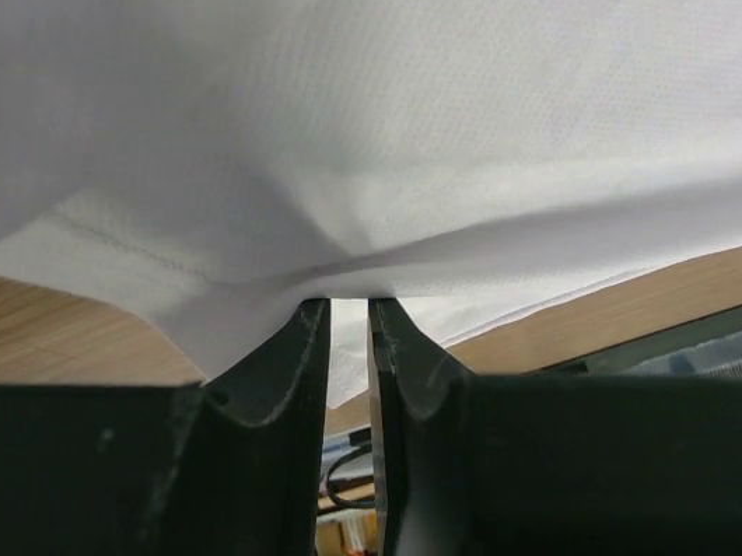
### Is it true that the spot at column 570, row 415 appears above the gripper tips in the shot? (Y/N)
N

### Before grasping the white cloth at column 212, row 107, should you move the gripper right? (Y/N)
N

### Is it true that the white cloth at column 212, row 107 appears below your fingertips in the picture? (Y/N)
N

